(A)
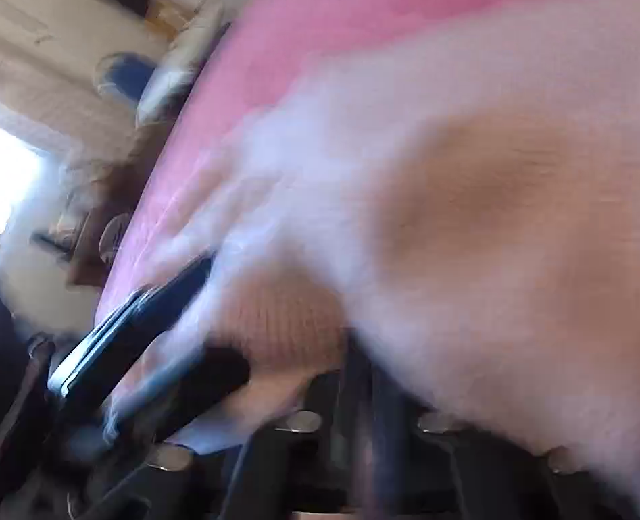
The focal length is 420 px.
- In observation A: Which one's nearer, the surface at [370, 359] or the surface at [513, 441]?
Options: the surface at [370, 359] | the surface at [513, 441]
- the surface at [513, 441]
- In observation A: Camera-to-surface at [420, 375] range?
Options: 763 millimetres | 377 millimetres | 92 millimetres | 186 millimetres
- 92 millimetres
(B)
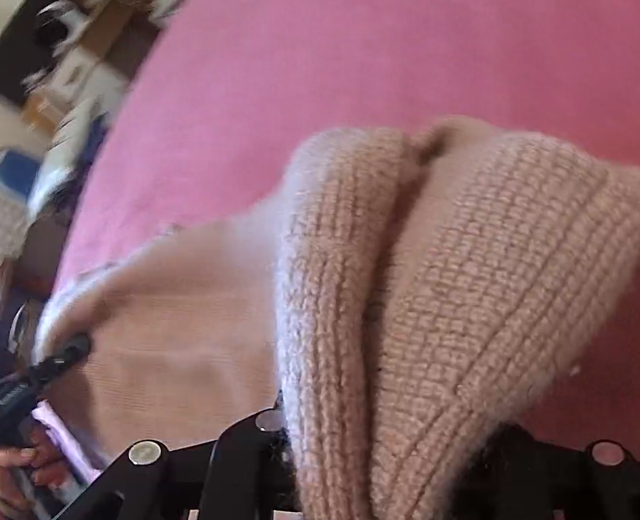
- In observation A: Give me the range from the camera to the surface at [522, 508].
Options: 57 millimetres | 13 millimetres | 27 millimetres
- 57 millimetres
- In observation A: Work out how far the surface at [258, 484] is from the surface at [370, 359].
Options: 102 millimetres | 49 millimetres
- 49 millimetres
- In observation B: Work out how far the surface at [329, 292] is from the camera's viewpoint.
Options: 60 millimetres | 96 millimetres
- 96 millimetres
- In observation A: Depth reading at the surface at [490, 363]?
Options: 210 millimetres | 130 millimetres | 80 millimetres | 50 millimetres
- 80 millimetres
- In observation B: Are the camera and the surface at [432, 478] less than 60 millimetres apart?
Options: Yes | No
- No
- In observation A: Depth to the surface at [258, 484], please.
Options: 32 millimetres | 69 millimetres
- 69 millimetres
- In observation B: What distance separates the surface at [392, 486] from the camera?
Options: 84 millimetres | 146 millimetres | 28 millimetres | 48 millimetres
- 84 millimetres
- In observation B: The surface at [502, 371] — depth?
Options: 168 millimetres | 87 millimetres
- 87 millimetres
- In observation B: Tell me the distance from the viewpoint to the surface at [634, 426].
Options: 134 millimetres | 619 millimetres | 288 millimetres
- 134 millimetres
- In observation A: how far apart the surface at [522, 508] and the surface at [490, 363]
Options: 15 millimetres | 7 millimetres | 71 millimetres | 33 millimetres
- 33 millimetres
